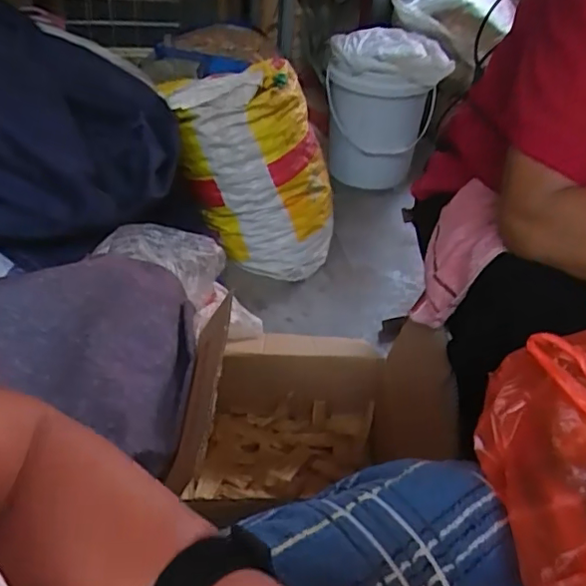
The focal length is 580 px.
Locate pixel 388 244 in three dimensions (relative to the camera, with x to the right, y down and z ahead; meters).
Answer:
(0.231, -0.117, 1.414)

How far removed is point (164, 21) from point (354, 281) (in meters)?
1.210

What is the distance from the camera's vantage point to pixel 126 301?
30.82 inches

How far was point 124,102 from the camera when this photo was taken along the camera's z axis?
101.8cm

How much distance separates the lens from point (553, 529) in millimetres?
338

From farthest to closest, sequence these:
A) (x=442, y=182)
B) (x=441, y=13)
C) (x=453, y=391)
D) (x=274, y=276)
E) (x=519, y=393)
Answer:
(x=441, y=13) → (x=274, y=276) → (x=442, y=182) → (x=453, y=391) → (x=519, y=393)

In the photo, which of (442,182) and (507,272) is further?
(442,182)

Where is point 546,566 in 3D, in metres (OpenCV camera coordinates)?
(0.142, 0.153, 0.326)

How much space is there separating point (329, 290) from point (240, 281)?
0.646 ft

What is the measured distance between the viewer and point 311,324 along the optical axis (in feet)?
3.849

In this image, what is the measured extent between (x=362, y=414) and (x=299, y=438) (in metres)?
0.104

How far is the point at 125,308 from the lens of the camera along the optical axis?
77.5cm

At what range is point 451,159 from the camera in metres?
0.829

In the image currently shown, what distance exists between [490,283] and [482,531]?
323 mm

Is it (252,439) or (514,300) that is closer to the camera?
(514,300)

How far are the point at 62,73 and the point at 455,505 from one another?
97.7 cm

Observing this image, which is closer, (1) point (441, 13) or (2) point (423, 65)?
(2) point (423, 65)

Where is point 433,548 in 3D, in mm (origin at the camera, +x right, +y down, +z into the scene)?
(86, 158, 359)

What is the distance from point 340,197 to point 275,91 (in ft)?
1.627

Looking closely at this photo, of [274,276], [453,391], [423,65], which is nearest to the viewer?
[453,391]

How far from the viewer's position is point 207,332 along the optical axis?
78.8 cm

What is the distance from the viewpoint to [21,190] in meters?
0.892

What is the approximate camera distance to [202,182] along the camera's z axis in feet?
3.932
